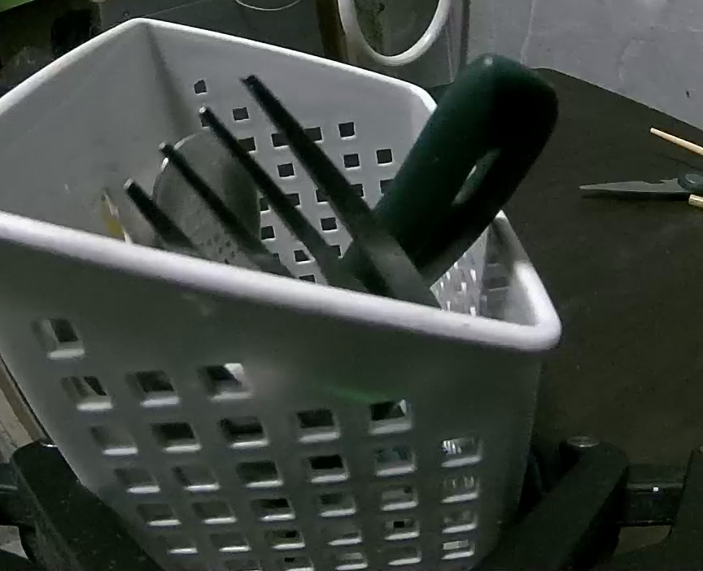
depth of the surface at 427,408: 78 mm
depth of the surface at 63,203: 100 mm
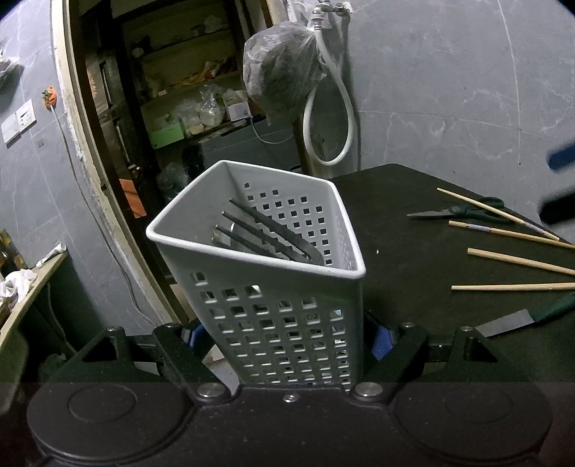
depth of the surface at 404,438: 42 mm
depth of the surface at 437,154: 500 mm
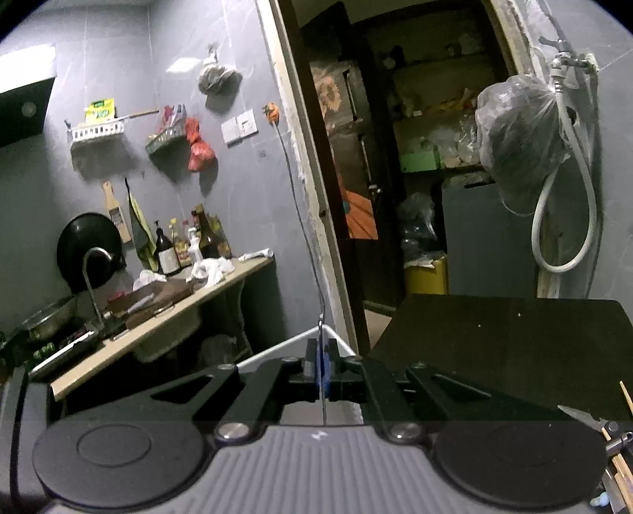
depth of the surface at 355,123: 1489 mm
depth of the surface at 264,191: 1015 mm
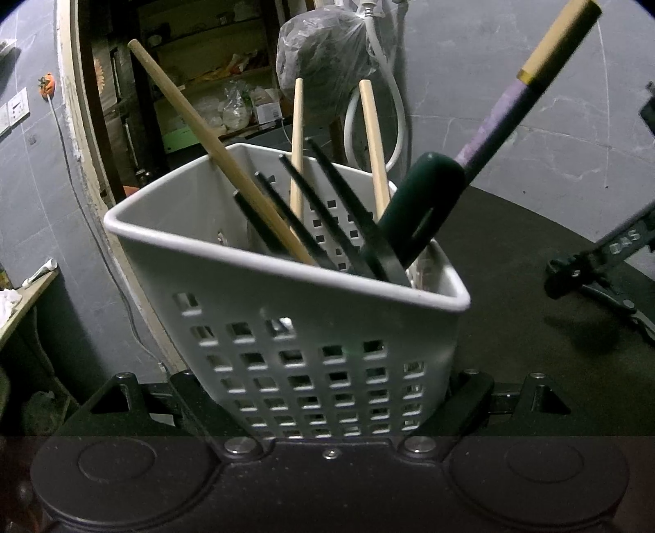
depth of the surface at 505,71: 355 mm
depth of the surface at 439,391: 80 mm
